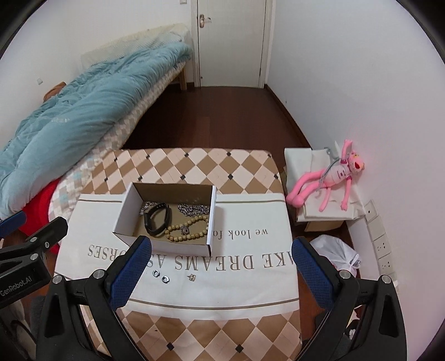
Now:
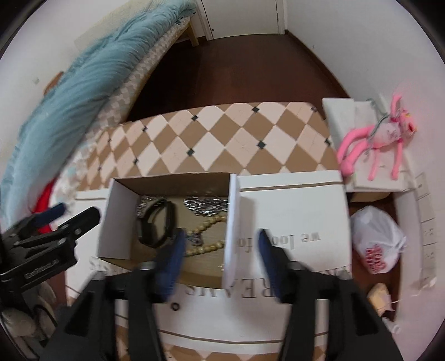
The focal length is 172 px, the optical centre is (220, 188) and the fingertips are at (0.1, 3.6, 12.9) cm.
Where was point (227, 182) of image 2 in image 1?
[209, 192]
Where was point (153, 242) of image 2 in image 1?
[153, 230]
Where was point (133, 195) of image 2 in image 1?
[140, 200]
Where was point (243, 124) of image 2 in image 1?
[219, 163]
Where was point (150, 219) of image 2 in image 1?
[152, 216]
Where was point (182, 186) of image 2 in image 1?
[178, 195]
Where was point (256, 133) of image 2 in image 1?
[227, 169]
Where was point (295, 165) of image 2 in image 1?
[252, 189]
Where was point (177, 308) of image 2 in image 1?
[167, 281]
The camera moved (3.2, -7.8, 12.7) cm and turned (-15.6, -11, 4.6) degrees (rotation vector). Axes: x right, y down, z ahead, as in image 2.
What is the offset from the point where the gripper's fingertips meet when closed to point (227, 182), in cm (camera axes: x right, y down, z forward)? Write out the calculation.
Match in image 1: (209, 192)
Lens distortion: small
With the camera's turn undone = (209, 192) rotated by (15.6, 11, -4.6) degrees = (241, 144)
Parallax in y = 144 - 182 = -38 px
Pixels from centre = 144 - 188 = -44 px
Depth = (focal length * move down - pixels from centre * move ahead) / parallax = (172 * (-7.8) - (-44) * 12.7) / (-38) = (-1341.6 - (-558.8)) / (-38) = -782.8 / (-38) = 20.6 cm
Right of the camera = (x - centre x) * depth / focal length = (227 - 220) * 20.6 / 172 = 0.8 cm
Down from the camera = (y - centre y) * depth / focal length = (182 - 188) * 20.6 / 172 = -0.7 cm
From the fingertips = (right, down, depth) - fingertips = (0.8, -0.7, 20.6) - (0.1, 3.6, 12.9) = (0.7, -4.3, 7.7) cm
Would closing now pinch that exact spot? no
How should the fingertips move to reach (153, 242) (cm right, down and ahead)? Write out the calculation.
Match in image 1: (153, 230)
Lens distortion: small
With the camera's turn undone = (153, 230) rotated by (15.6, 11, -4.6) degrees = (192, 185)
Parallax in y = 185 - 242 = -57 px
Pixels from centre = 185 - 188 = -3 px
Depth = (focal length * move down - pixels from centre * move ahead) / parallax = (172 * (-7.8) - (-3) * 12.7) / (-57) = (-1341.6 - (-38.1)) / (-57) = -1303.5 / (-57) = 22.9 cm
Right of the camera ~ -9.8 cm
Down from the camera ~ 7.7 cm
From the fingertips = (right, down, depth) - fingertips = (-9.8, 7.7, 22.9) - (0.1, 3.6, 12.9) = (-9.9, 4.1, 10.0) cm
Would closing now pinch that exact spot? no
